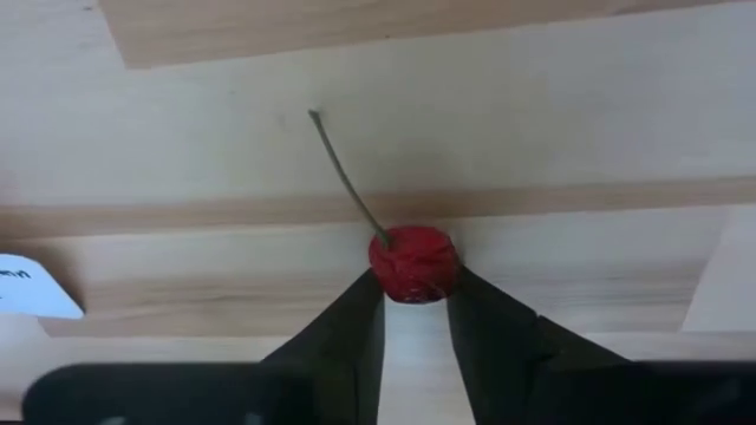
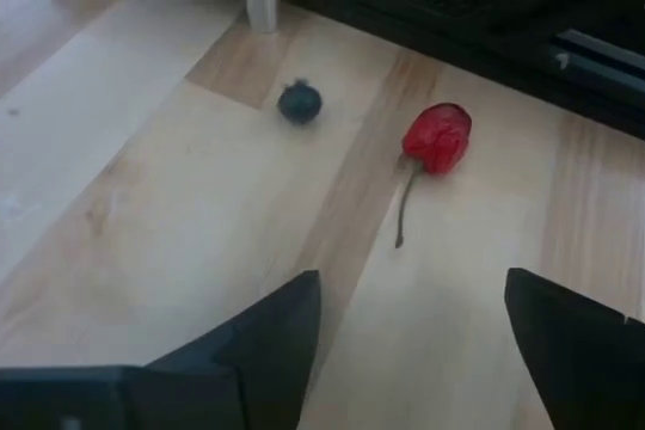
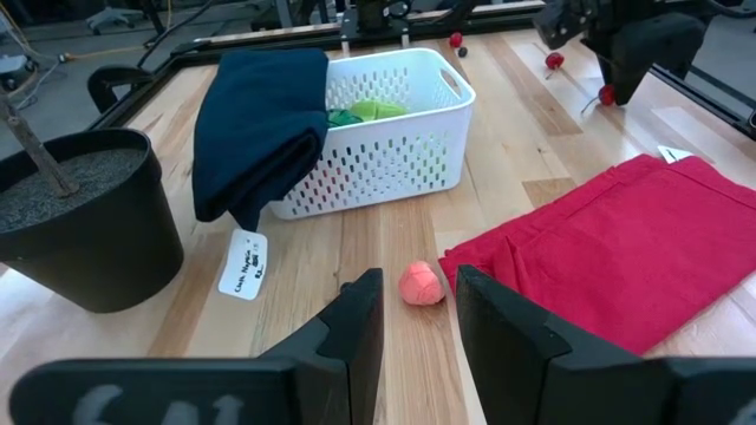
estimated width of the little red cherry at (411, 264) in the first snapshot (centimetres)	2.1
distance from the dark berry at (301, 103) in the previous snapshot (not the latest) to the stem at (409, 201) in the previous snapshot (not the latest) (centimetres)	4.9
